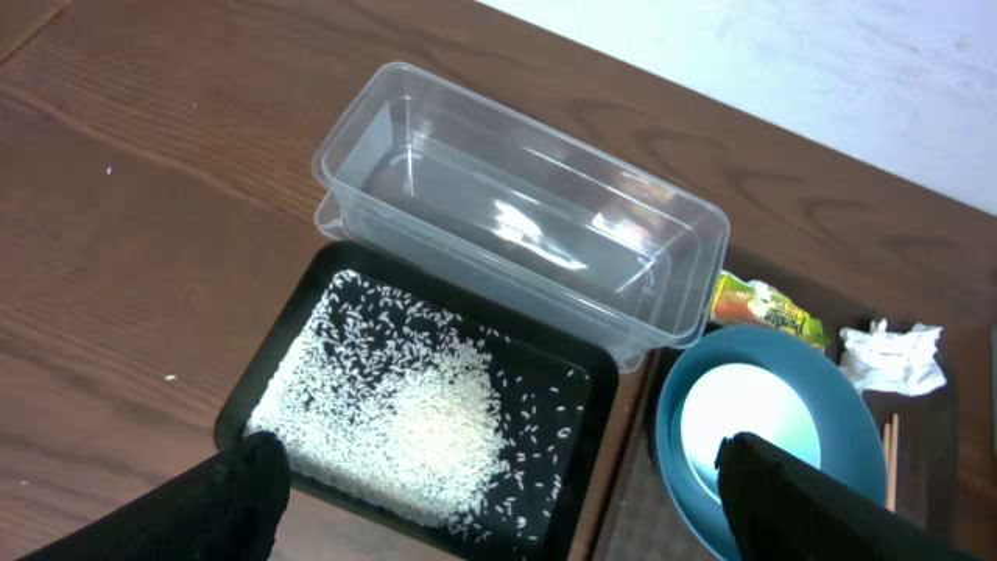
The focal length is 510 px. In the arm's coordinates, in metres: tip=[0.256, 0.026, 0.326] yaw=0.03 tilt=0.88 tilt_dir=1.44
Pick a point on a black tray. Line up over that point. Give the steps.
Black tray: pixel (541, 349)
Spot straight below the gripper: (423, 488)
Error right in the picture ≈ 0.097 m
Error up in the picture ≈ 0.116 m
Picture right, in the arm's axes = (cos(yaw), sin(yaw)) = (cos(0.03), sin(0.03)) = (1.000, 0.030)
Picture up, in the arm's axes = (-sin(yaw), cos(yaw)) = (-0.030, 1.000)
Move = error right × picture right + error up × picture up = 0.097 × (1.000, 0.030) + 0.116 × (-0.030, 1.000) = (0.094, 0.119) m
New position = tip + move = (0.256, 0.026) + (0.094, 0.119) = (0.350, 0.145) m
Length of the move = √(0.094² + 0.119²) = 0.152 m
Lined up already (within 0.02 m)? 0.152 ≥ 0.02, so no
